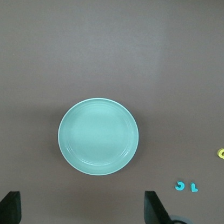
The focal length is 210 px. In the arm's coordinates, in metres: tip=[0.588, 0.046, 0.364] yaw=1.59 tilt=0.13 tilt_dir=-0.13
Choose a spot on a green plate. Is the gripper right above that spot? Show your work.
Green plate: at (98, 136)
Spot straight below the gripper: (95, 109)
Offset right in the image: about 0.007 m
Offset up in the image: about -0.069 m
Image right, in the arm's axes = (cos(yaw), sin(yaw)) = (cos(1.59), sin(1.59)) = (-0.019, 1.000)
Image up, in the arm's axes = (-sin(yaw), cos(yaw)) = (-1.000, -0.019)
Move = offset right * image right + offset up * image up = 0.007 * (-0.019, 1.000) + (-0.069) * (-1.000, -0.019) = (0.069, 0.008) m
Goal = tip + move = (0.588, 0.046) + (0.069, 0.008) = (0.657, 0.054) m
Length of the move = sqrt(0.069^2 + 0.008^2) = 0.069 m
Lined up (within 0.02 m)? 0.069 >= 0.02, so no
